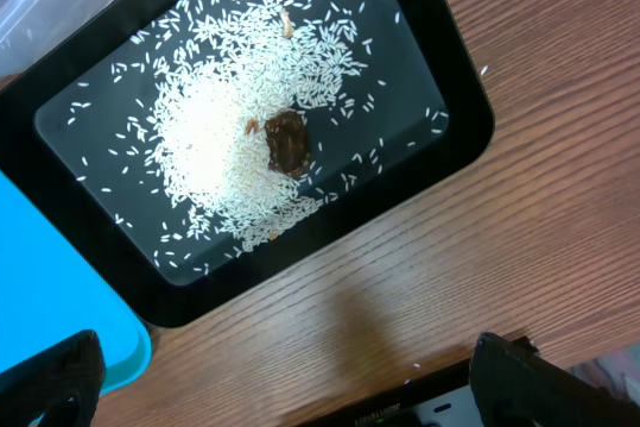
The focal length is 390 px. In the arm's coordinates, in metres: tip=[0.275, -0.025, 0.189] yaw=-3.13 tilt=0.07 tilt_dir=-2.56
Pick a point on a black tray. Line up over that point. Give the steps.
Black tray: pixel (168, 303)
Spot straight below the gripper: (271, 159)
Error right in the picture: about -0.081 m
Error up in the picture: about -0.111 m
Picture right, in the arm's axes = (cos(yaw), sin(yaw)) = (cos(-3.13), sin(-3.13)) = (-1.000, -0.012)
Picture up, in the arm's axes = (-sin(yaw), cos(yaw)) = (0.012, -1.000)
Move = error right * picture right + error up * picture up = -0.081 * (-1.000, -0.012) + (-0.111) * (0.012, -1.000) = (0.080, 0.112) m
New position = tip + move = (0.275, -0.025) + (0.080, 0.112) = (0.355, 0.087) m
Length of the move = sqrt(0.080^2 + 0.112^2) = 0.138 m
Lined up to begin with (within 0.02 m)? 0.138 >= 0.02, so no
